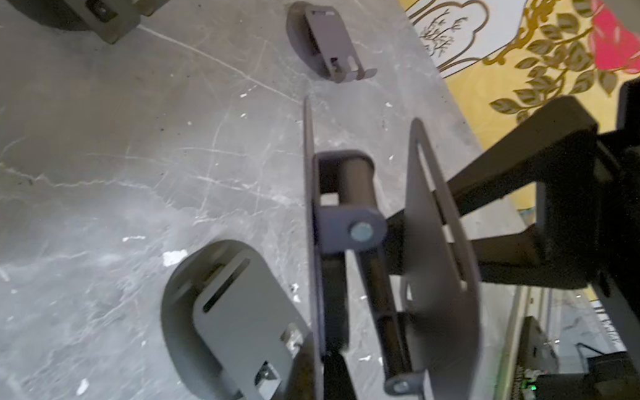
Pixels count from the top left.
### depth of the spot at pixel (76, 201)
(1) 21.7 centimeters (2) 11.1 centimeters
(1)

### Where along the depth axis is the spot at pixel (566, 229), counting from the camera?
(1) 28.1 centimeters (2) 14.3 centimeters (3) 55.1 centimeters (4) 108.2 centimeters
(2)

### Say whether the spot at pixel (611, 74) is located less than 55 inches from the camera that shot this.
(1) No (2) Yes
(2)

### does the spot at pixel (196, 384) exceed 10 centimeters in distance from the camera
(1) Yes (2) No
(1)

